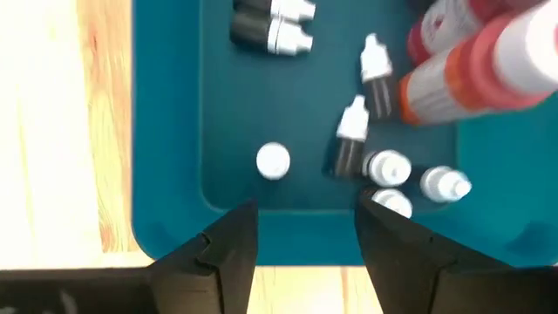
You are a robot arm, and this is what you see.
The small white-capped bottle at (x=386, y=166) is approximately 19 millimetres in width.
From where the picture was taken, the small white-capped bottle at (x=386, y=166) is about 143 millimetres away.
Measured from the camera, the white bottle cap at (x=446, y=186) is 140 millimetres away.
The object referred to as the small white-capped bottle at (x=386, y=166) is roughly 28 millimetres long.
